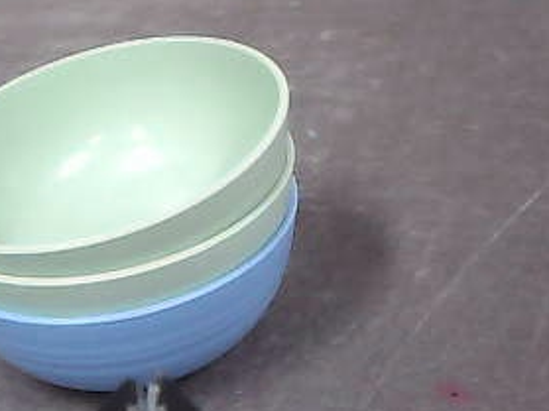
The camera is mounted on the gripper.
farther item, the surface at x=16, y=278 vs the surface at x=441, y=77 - The surface at x=441, y=77.
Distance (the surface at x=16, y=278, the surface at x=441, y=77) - 317mm.
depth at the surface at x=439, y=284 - 355mm.
